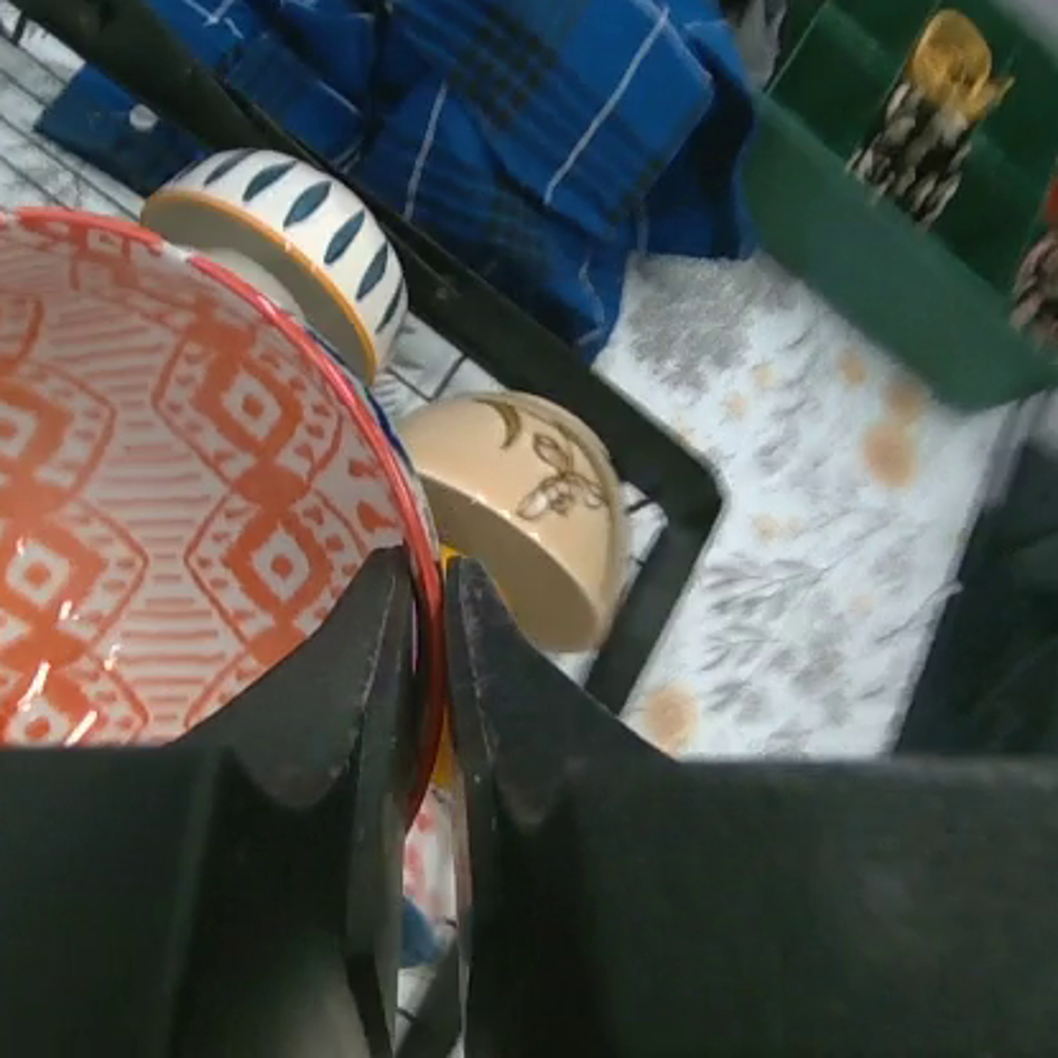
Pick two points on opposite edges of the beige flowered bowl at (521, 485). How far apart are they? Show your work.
Real size ≈ 9.8 cm
Opposite edges: (485, 392), (581, 647)
Size in pixels = √((581 - 485)² + (647 - 392)²) = 272 px
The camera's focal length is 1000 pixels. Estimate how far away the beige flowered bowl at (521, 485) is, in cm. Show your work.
Distance = focal length · real size / size in pixels = 1000 · 9.8 / 272 = 36.0 cm
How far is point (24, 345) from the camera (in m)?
0.164
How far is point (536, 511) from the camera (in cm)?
33.2
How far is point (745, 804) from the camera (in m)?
0.032
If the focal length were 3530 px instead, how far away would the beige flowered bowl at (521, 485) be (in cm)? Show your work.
Distance = focal length · real size / size in pixels = 3530 · 9.8 / 272 = 127.2 cm
